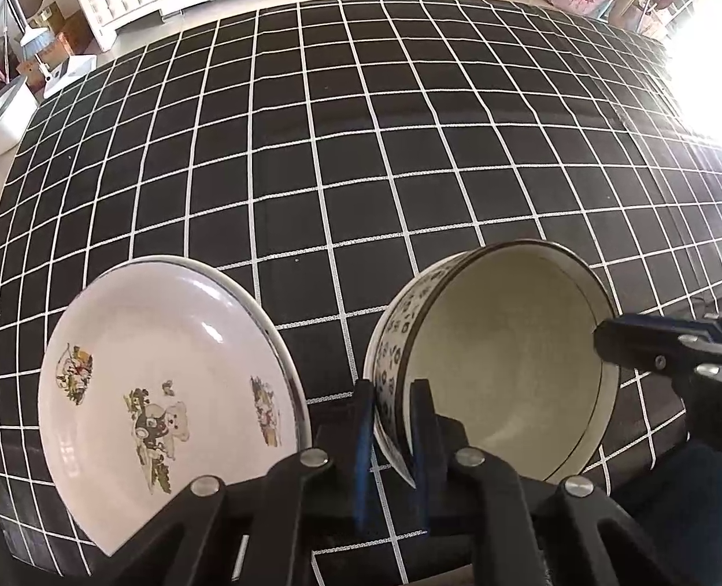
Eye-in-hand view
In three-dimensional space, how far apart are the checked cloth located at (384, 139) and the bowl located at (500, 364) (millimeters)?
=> 166 mm or so.
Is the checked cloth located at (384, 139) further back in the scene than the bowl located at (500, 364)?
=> Yes
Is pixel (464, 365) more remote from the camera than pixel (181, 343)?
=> No
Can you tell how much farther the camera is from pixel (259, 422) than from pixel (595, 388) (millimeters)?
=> Roughly 28 mm.
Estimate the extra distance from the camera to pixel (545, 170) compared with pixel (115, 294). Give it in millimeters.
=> Around 69 mm deeper.
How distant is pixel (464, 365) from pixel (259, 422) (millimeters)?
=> Around 100 mm.
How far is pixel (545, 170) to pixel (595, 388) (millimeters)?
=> Somewhere around 166 mm.
